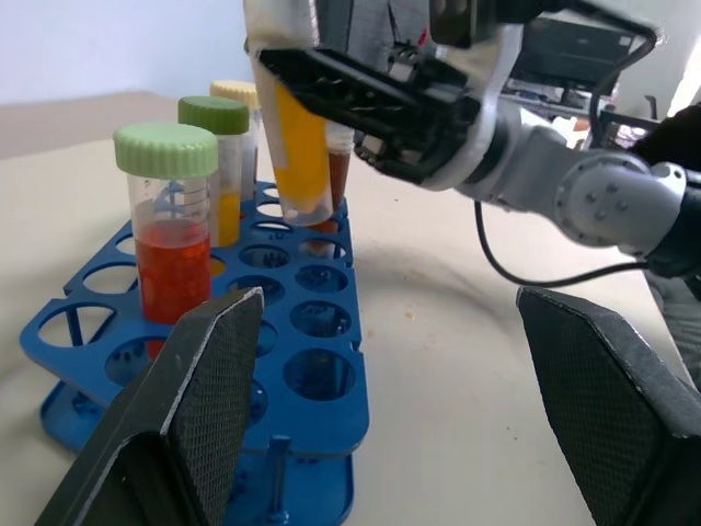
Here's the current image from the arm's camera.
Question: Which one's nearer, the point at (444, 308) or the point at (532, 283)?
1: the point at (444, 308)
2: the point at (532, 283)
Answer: 1: the point at (444, 308)

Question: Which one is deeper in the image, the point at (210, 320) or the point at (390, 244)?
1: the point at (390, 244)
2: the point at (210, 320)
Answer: 1: the point at (390, 244)

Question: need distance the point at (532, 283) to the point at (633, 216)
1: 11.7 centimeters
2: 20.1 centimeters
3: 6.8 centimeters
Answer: 1: 11.7 centimeters

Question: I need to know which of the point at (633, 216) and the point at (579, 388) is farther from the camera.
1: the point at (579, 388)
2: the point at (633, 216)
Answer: 2: the point at (633, 216)

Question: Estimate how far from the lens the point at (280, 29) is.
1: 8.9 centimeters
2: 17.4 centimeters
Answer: 2: 17.4 centimeters

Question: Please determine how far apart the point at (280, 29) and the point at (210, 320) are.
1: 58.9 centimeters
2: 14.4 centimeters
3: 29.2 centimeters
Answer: 2: 14.4 centimeters

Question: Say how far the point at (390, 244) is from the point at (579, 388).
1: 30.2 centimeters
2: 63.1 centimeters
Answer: 1: 30.2 centimeters

